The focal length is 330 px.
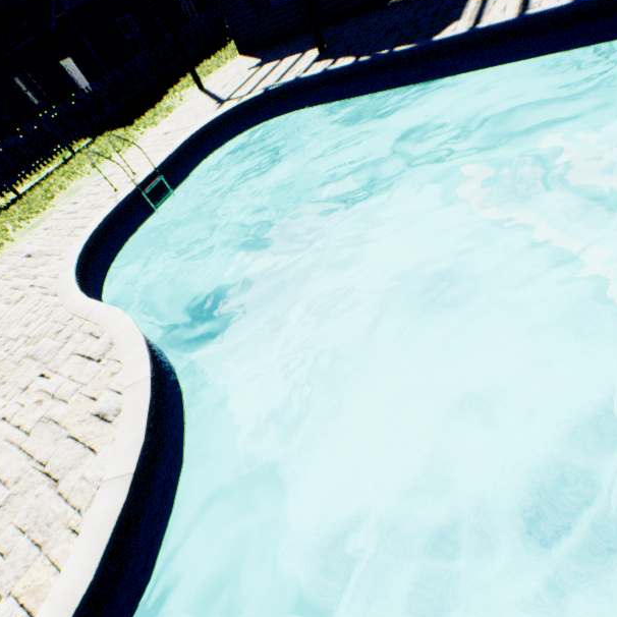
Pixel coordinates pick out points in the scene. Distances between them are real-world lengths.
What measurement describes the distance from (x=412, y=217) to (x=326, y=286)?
8.53ft

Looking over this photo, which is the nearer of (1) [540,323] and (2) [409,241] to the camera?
(1) [540,323]

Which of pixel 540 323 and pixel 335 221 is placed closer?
pixel 540 323

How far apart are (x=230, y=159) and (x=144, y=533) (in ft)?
30.0

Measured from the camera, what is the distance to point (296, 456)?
4936 mm

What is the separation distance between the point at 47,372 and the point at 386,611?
193 inches

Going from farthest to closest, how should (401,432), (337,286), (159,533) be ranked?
(337,286), (401,432), (159,533)

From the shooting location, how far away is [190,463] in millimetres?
3522

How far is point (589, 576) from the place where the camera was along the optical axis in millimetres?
3266

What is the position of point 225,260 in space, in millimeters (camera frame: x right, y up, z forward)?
(-2274, 1322, 8896)

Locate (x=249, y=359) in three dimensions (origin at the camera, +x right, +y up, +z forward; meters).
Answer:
(-1.16, -1.02, 6.42)

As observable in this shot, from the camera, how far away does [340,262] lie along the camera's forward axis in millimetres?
7324

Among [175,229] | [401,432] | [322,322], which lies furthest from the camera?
[175,229]

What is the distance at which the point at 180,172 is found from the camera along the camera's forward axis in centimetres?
832

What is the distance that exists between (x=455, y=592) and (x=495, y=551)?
611mm

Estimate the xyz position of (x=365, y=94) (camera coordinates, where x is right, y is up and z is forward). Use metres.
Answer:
(1.36, 5.18, 7.94)

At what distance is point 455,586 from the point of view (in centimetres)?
352

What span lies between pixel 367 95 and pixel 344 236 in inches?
137

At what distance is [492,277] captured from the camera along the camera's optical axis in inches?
228

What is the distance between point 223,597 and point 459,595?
262 centimetres

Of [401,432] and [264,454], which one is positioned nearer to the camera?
[401,432]

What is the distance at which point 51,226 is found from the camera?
25.2 feet

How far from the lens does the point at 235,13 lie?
476 inches
